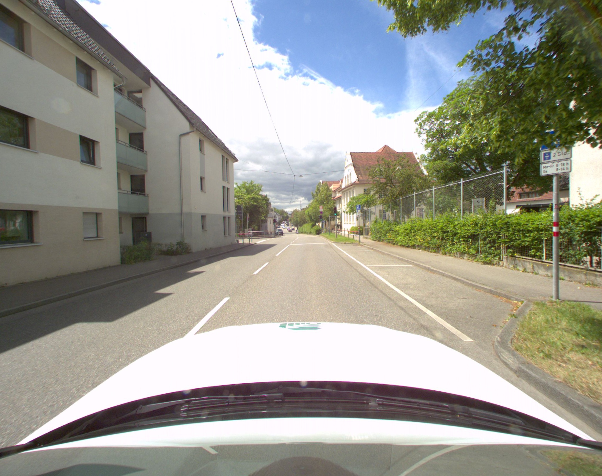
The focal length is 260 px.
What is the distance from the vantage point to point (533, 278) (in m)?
6.65

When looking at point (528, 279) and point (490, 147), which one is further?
point (528, 279)

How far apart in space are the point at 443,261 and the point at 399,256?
2.51 meters

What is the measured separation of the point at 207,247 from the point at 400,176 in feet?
48.5

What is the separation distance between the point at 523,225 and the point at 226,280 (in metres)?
8.81

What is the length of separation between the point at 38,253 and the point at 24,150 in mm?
3090

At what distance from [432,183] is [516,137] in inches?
611

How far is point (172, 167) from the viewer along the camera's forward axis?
646 inches

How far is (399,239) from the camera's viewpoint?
17.3 metres

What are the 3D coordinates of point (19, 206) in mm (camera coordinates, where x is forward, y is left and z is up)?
(7284, 8200, 911)

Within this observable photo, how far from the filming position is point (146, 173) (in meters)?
17.0

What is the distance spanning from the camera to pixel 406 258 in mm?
11333

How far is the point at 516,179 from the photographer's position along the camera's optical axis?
27.0 metres

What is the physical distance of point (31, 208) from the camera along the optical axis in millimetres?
7616

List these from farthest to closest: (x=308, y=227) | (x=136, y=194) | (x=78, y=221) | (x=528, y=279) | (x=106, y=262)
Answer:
(x=308, y=227), (x=136, y=194), (x=106, y=262), (x=78, y=221), (x=528, y=279)

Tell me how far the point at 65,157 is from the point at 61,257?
3.41 m

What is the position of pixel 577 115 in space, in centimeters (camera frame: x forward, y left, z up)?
(262, -282, 124)

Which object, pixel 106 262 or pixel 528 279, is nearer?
pixel 528 279

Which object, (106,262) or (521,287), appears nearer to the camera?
(521,287)

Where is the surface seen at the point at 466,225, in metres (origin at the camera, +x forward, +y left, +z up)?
(10.26, -6.51, 0.51)

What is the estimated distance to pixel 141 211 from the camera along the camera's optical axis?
1660 centimetres

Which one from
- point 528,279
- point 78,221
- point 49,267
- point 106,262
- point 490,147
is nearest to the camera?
point 490,147

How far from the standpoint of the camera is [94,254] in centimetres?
993
